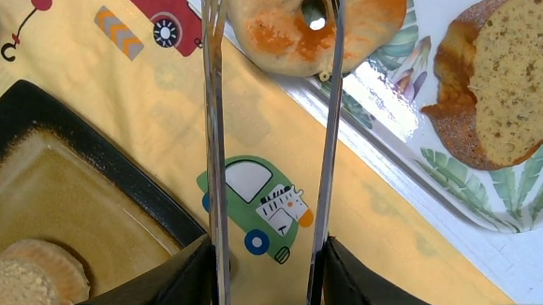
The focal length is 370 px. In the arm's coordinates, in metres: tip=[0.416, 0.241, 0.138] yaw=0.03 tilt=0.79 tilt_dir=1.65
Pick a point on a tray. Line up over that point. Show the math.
Tray: pixel (490, 198)
Where the gripper would land: (282, 208)
Error right in the picture ≈ 0.146 m
Error up in the picture ≈ 0.010 m
Picture right, in the arm's axes = (cos(yaw), sin(yaw)) = (cos(0.03), sin(0.03)) = (1.000, 0.030)
Picture up, in the arm's axes = (-sin(yaw), cos(yaw)) = (-0.030, 1.000)
Move = error right · picture right + error up · picture up = 0.146 · (1.000, 0.030) + 0.010 · (-0.030, 1.000) = (0.146, 0.014) m
Target = tip + move = (0.416, 0.241) + (0.146, 0.014) = (0.562, 0.255) m
Length of the move = √(0.146² + 0.014²) = 0.147 m
Lined up before moving (within 0.02 m)? 0.147 ≥ 0.02, so no
